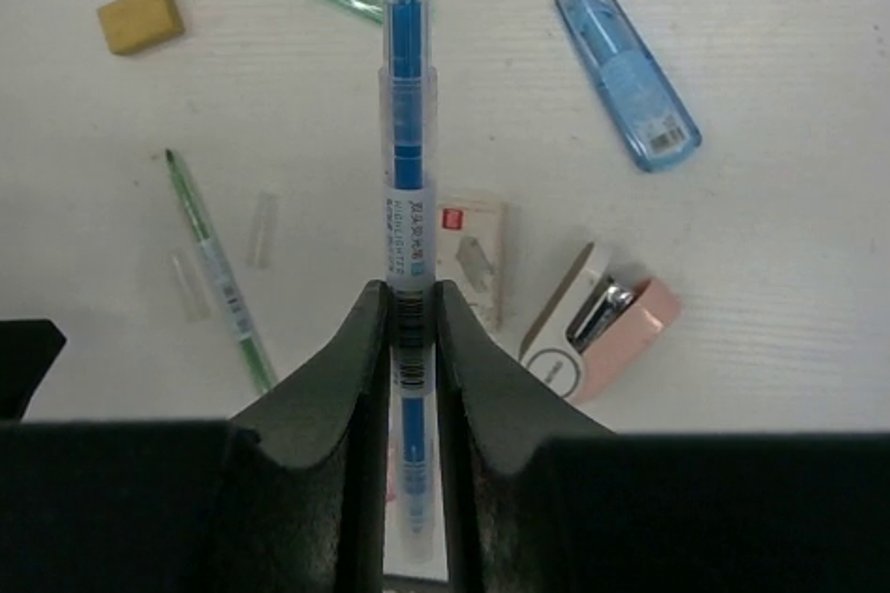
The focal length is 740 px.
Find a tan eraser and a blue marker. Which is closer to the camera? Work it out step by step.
Tan eraser: pixel (139, 17), depth ≈ 32.4 cm
Blue marker: pixel (629, 72), depth ≈ 28.8 cm
Compare the depths: 28.8 < 32.4
Closer: blue marker
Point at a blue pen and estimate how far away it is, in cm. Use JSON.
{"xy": [406, 94], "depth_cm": 12.3}
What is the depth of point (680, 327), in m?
0.304
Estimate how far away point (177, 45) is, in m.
0.335
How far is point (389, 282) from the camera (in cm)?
14.1
